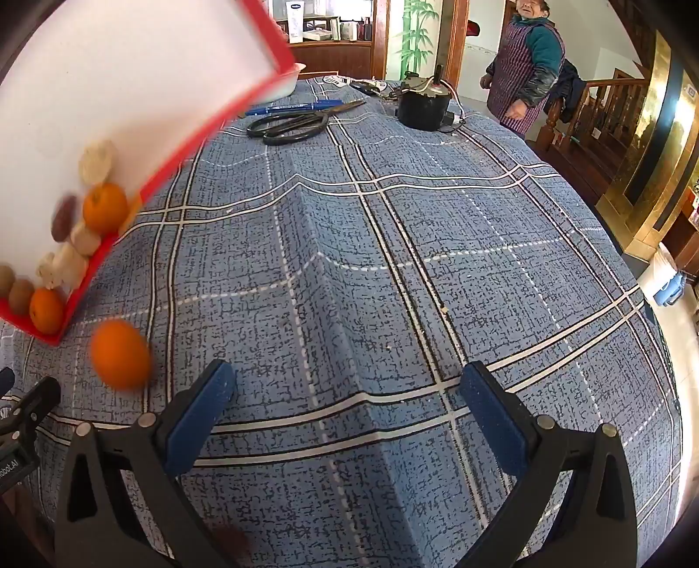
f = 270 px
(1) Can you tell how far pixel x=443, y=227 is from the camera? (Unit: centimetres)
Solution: 16.7 centimetres
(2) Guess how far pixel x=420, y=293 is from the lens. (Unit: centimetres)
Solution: 13.7 centimetres
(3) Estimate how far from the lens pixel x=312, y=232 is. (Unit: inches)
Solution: 5.8 inches
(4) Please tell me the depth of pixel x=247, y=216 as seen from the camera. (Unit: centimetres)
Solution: 17.2 centimetres
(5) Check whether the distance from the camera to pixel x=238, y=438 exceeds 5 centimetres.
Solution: yes
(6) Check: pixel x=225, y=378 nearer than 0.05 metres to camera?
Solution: no
